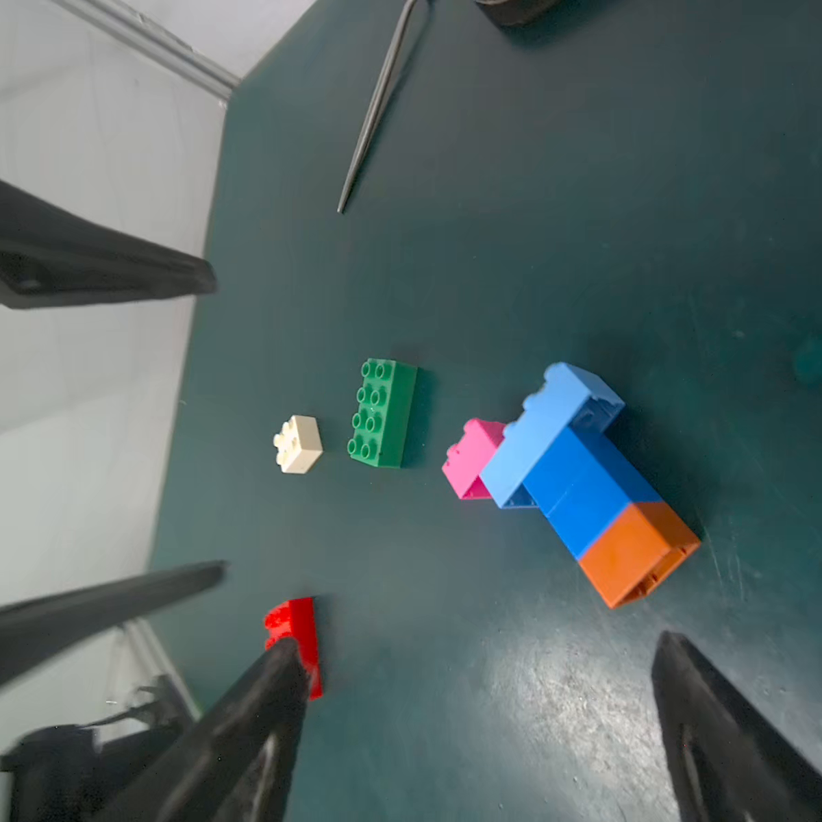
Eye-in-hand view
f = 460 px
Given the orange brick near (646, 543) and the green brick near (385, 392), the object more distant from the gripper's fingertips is the green brick.
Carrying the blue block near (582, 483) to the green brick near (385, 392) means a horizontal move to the left in the frame.
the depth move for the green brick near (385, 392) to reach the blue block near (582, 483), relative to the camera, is closer
